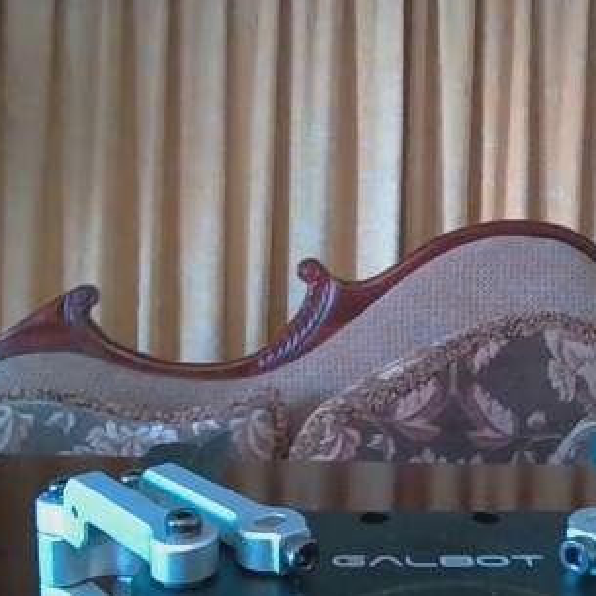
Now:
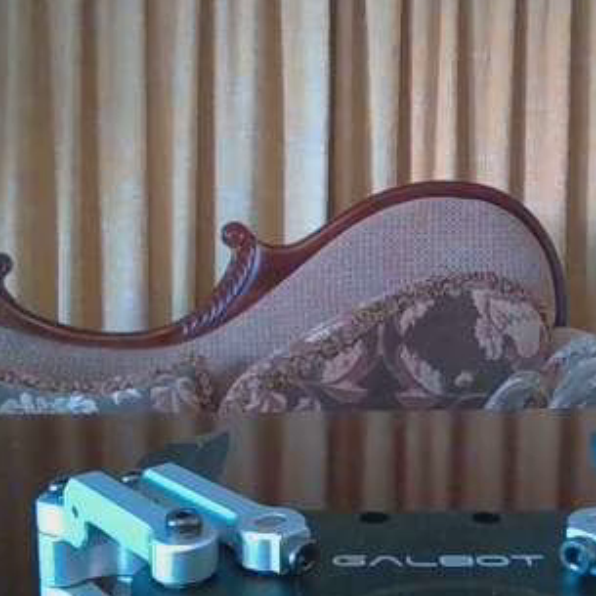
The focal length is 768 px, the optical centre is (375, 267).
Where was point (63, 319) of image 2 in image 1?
[143, 348]
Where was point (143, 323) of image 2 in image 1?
[218, 354]
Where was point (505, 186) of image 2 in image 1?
[577, 225]
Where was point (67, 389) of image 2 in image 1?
[149, 419]
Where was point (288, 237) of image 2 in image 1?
[361, 273]
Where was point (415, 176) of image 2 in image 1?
[486, 215]
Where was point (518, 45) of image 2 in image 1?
[591, 84]
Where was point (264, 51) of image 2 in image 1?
[340, 91]
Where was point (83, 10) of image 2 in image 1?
[168, 53]
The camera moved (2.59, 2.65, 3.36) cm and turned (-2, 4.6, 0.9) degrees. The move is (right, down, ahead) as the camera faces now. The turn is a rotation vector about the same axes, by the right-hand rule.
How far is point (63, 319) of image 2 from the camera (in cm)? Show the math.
Match in image 1: (143, 348)
Lens distortion: small
Corrected for the turn = (143, 348) rotated by (2, -4.6, -0.9) degrees = (76, 327)
Shift in x = 76 − 63 = 13 px
Pixels from centre = 76 − 375 = -299 px
Depth = (focal length × move right − pixels from centre × move ahead) ÷ shift = (768 × 2.59 − (-299) × 3.36) ÷ 13 = (1989.12 − (-1004.64)) ÷ 13 = 2993.76 ÷ 13 = 230.3 cm
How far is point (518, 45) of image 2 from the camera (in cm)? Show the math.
Match in image 1: (591, 84)
Lens distortion: small
Corrected for the turn = (591, 84) rotated by (2, -4.6, -0.9) degrees = (524, 56)
Shift in y = 56 − 45 = 11 px
Pixels from centre = 56 − 267 = -211 px
Depth = (focal length × move down − pixels from centre × move ahead) ÷ shift = (768 × 2.65 − (-211) × 3.36) ÷ 11 = (2035.2 − (-708.96)) ÷ 11 = 2744.16 ÷ 11 = 249.5 cm
